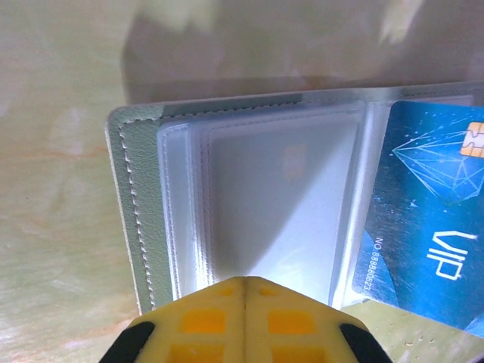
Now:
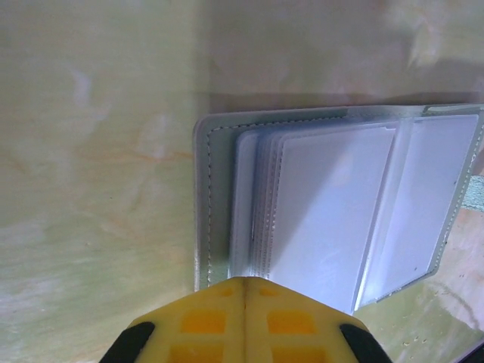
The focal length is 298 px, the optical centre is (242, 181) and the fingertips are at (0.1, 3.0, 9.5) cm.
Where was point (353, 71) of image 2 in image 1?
[308, 51]
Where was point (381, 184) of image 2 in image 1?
[349, 176]
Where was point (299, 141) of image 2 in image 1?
[230, 132]
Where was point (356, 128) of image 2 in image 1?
[307, 115]
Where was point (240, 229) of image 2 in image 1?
[175, 229]
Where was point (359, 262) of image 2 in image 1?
[330, 262]
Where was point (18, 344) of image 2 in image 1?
out of view
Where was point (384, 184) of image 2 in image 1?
[355, 176]
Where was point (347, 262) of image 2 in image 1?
[315, 262]
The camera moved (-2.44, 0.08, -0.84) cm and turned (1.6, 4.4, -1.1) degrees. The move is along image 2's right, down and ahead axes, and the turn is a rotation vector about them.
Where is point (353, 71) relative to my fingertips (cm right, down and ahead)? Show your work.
Same point in image 1: (308, 51)
Lens distortion: small
Without the rotation = (308, 51) rotated by (-1.6, -4.4, 1.1) degrees = (286, 64)
Parallax in x = 286 - 353 = -67 px
Pixels from centre = 286 - 242 = 44 px
Depth = (focal length * move right - pixels from centre * move ahead) / parallax = (298 * (-2.44) - 44 * (-0.84)) / (-67) = (-727.12 - (-36.96)) / (-67) = -690.16 / (-67) = 10.3 cm
Right of the camera = (x - centre x) * depth / focal length = (353 - 242) * 10.3 / 298 = 3.8 cm
Down from the camera = (y - centre y) * depth / focal length = (71 - 181) * 10.3 / 298 = -3.8 cm
From the fingertips = (right, down, depth) - fingertips = (3.8, -3.8, 10.3) - (0.1, 3.0, 9.5) = (3.7, -6.8, 0.8) cm
Is that point where the fingertips would close? no
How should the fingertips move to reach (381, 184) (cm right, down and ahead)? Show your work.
Same point in image 1: (349, 176)
Lens distortion: small
Without the rotation = (349, 176) rotated by (-1.6, -4.4, 1.1) degrees = (324, 186)
Parallax in x = 324 - 381 = -57 px
Pixels from centre = 324 - 242 = 82 px
Depth = (focal length * move right - pixels from centre * move ahead) / parallax = (298 * (-2.44) - 82 * (-0.84)) / (-57) = (-727.12 - (-68.88)) / (-57) = -658.24 / (-57) = 11.5 cm
Right of the camera = (x - centre x) * depth / focal length = (381 - 242) * 11.5 / 298 = 5.4 cm
Down from the camera = (y - centre y) * depth / focal length = (184 - 181) * 11.5 / 298 = 0.1 cm
From the fingertips = (right, down, depth) - fingertips = (5.4, 0.1, 11.5) - (0.1, 3.0, 9.5) = (5.3, -2.9, 2.0) cm
Is that point where the fingertips would close? no
